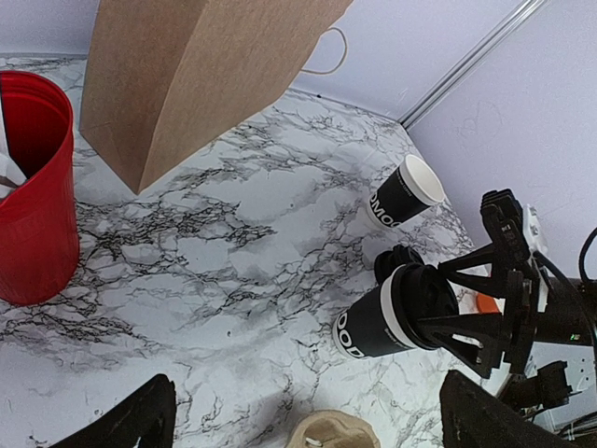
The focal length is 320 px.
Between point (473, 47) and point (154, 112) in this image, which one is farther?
point (473, 47)

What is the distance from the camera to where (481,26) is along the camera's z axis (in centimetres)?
61.1

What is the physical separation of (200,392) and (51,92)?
26.0 centimetres

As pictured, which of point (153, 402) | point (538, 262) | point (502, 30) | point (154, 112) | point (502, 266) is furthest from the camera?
point (502, 30)

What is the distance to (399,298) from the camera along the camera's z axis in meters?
0.269

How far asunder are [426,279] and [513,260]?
0.324 ft

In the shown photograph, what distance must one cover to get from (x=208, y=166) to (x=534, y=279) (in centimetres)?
37.1

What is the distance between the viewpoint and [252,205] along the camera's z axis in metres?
0.389

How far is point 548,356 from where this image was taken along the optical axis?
60.6 centimetres

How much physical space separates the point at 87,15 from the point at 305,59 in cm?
35.3

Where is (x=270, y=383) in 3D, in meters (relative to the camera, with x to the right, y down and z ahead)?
(-0.032, 0.149, 0.283)

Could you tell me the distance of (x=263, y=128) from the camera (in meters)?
0.484

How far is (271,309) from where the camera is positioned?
1.075ft

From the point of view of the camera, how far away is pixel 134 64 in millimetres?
205

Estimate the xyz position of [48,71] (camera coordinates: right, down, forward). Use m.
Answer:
(-0.359, -0.223, 0.302)

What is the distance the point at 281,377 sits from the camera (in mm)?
291

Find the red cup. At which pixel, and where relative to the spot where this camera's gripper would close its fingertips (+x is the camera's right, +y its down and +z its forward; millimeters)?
(33,188), offset (-133, -74, 21)

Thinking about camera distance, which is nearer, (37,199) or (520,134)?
(37,199)
